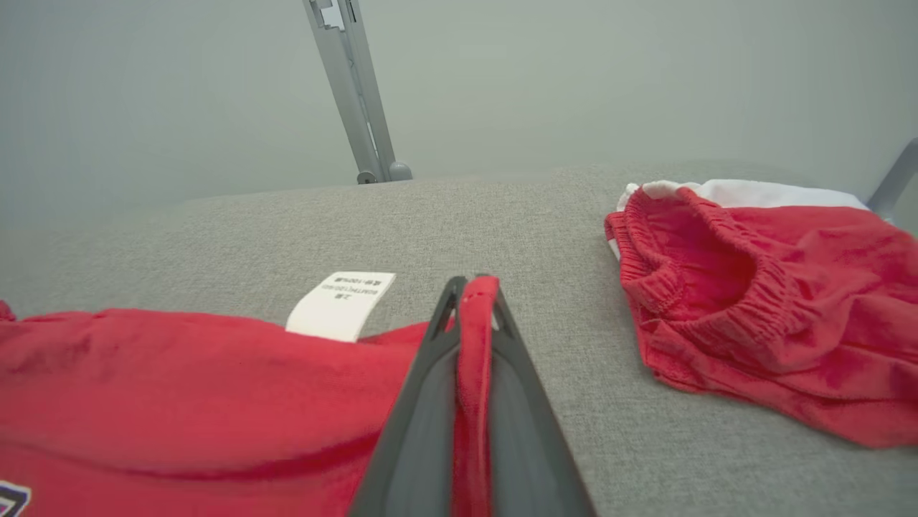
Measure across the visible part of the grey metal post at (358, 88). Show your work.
Physical size ≈ 7.6 cm
Edges: (333, 96), (376, 83)
Size in the image = √((376 − 333)² + (96 − 83)²) = 45 px
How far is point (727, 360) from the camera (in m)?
0.148
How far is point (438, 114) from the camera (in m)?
0.603
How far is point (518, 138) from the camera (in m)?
0.624
